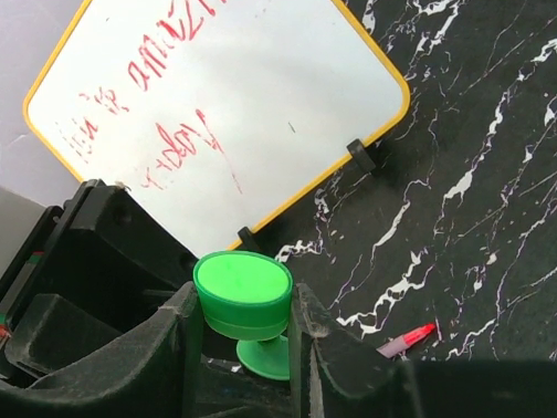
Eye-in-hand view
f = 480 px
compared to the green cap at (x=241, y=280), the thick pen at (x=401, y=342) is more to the right in this shot.
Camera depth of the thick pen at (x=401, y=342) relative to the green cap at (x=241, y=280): farther.
